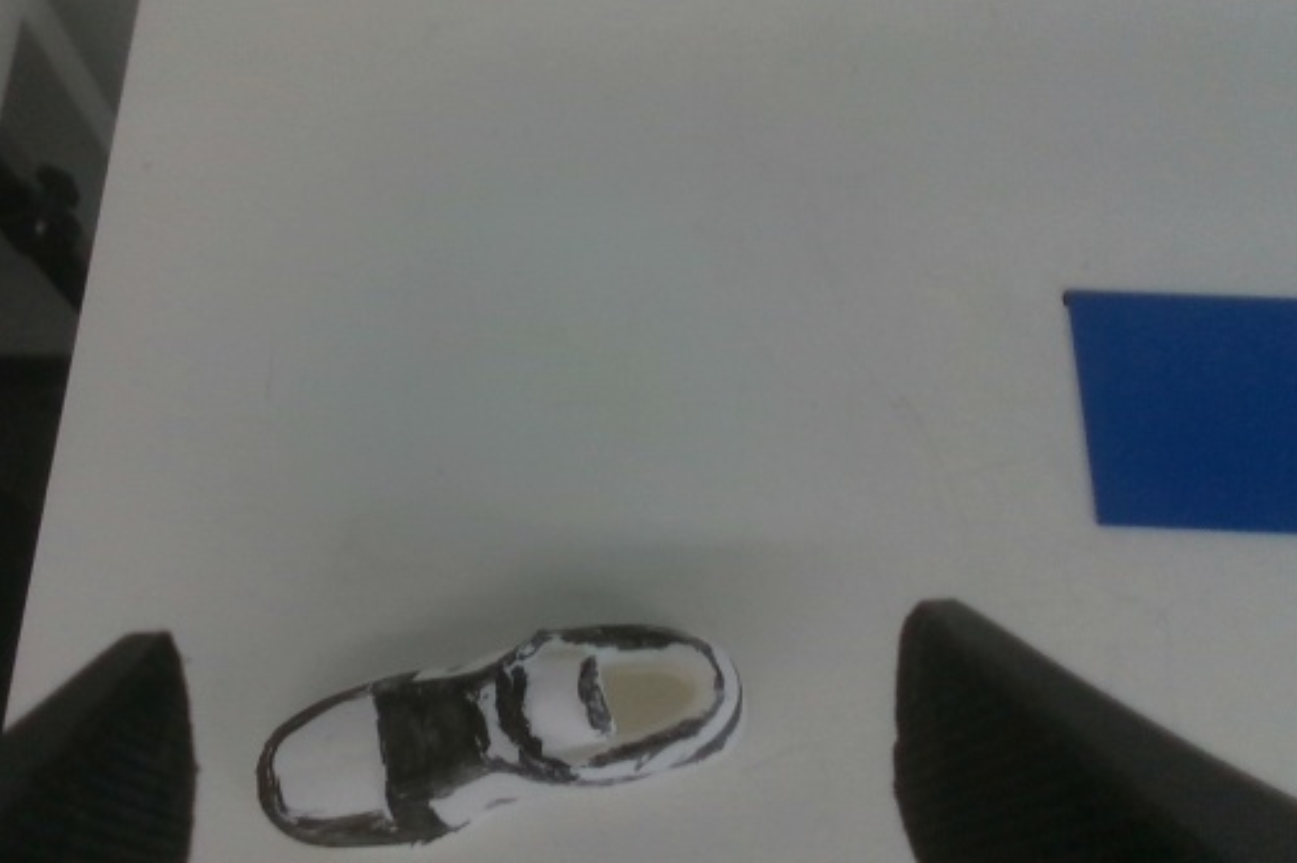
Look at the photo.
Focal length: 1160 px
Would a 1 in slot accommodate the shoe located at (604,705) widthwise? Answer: no
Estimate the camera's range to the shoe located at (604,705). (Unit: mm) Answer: Maybe 353 mm.
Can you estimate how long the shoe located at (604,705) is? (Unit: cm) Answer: I'd say 16.0 cm.
